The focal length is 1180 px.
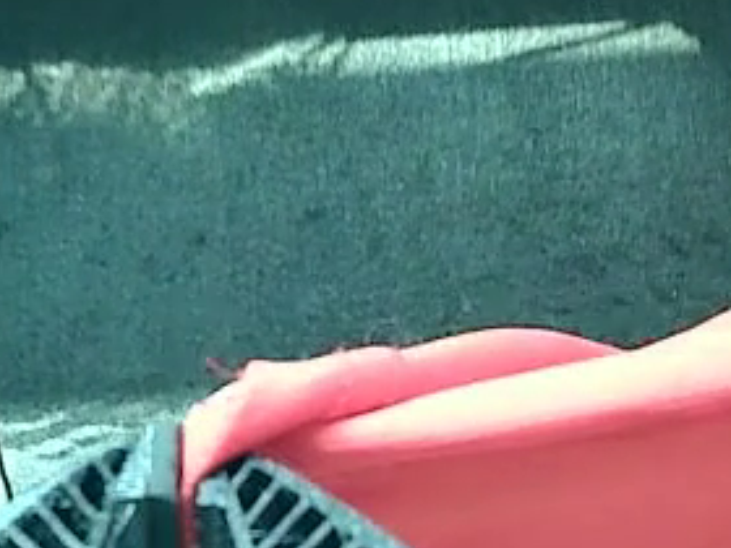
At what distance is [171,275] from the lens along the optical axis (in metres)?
0.374

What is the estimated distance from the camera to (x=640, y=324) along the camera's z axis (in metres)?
0.377

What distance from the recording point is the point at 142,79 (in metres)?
0.393

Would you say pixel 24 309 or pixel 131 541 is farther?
pixel 24 309

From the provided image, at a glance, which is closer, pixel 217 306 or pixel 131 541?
pixel 131 541

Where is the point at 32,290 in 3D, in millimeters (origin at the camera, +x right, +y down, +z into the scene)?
(-105, 5, 369)

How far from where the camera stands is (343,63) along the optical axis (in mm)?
398

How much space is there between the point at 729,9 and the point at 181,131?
189mm

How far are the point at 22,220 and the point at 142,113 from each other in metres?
0.053

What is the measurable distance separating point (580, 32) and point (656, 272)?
8.6 centimetres

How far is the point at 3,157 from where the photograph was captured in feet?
1.256

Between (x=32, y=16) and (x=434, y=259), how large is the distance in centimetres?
15.9

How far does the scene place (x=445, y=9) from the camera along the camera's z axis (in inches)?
16.00

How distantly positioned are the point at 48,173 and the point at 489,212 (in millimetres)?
144

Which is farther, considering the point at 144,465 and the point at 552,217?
the point at 552,217

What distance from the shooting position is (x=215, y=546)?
125mm

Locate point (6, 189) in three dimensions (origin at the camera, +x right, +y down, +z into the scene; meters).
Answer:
(-0.117, -0.028, 0.380)

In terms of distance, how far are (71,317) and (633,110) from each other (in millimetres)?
194

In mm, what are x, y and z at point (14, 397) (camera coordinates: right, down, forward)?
(-108, 38, 357)

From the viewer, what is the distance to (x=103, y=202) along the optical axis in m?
0.380

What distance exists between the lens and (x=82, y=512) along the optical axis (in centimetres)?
11.9
